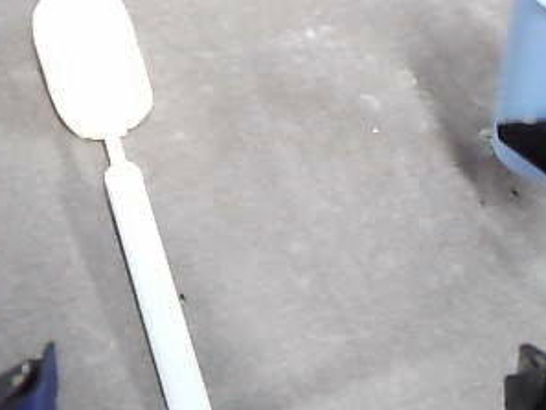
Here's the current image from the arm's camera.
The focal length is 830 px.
| the brush located at 144,280 camera distance (centimetres) | 40.4 |
| the surface at 394,385 distance to camera (centimetres) | 41.3 |
| the surface at 394,381 distance to camera (centimetres) | 41.5 |
| the surface at 510,153 distance from lens (centimetres) | 43.2 |
| the surface at 534,256 range from camera (centimetres) | 47.8 |
| estimated 3D distance, the brush located at 144,280 to the surface at 394,381 (centimetres) | 13.3 |
| estimated depth of the surface at 418,350 (centimetres) | 42.7 |
